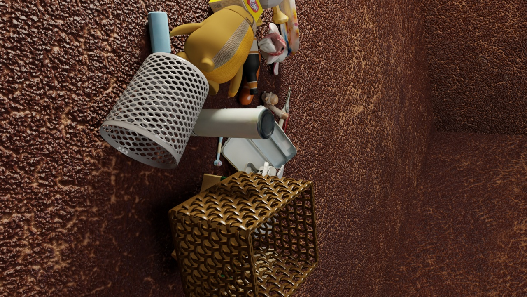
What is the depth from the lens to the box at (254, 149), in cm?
110.0
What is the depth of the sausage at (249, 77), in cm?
107.7
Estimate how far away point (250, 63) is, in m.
1.00
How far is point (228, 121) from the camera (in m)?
0.82
